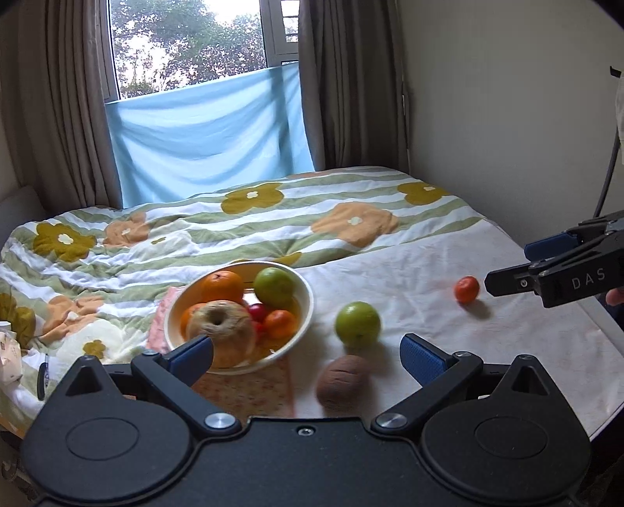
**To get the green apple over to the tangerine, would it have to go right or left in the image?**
right

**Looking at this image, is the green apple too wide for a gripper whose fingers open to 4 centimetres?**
Yes.

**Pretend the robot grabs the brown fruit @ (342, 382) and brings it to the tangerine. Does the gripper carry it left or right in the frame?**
right

